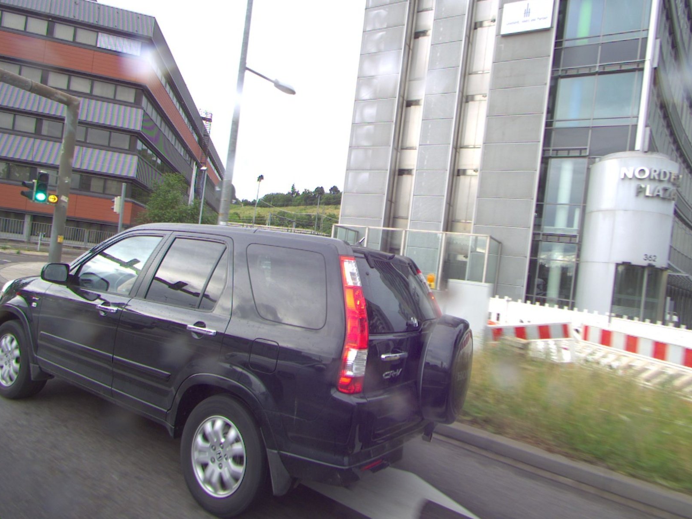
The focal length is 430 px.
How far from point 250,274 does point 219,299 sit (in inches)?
20.9

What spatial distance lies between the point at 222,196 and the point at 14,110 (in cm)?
3896

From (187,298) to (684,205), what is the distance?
1302 inches

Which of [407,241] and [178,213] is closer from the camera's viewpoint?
[407,241]

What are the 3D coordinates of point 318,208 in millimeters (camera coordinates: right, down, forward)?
(-3296, -5878, 51510)

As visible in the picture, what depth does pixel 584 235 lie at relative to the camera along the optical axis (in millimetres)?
17113

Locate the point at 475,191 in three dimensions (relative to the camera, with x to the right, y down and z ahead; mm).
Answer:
(6091, -3048, 19764)

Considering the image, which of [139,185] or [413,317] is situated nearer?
[413,317]

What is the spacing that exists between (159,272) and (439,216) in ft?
56.8

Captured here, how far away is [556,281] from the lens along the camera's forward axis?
59.4 ft

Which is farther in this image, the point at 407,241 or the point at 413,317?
the point at 407,241

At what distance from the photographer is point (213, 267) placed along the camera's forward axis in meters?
3.06

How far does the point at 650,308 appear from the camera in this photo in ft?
55.0

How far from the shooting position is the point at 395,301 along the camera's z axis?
7.88 ft

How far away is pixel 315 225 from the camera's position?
169 feet

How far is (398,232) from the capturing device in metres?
21.8

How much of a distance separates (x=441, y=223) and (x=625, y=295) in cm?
837

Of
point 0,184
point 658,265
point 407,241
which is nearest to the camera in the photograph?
point 658,265

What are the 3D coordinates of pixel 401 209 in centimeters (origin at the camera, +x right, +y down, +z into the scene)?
(283, -242, 2179)

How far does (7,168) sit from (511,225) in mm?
40519

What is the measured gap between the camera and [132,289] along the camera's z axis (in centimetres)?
370

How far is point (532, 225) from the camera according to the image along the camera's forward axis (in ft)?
56.7

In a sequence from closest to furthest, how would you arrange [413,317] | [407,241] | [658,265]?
[413,317]
[658,265]
[407,241]
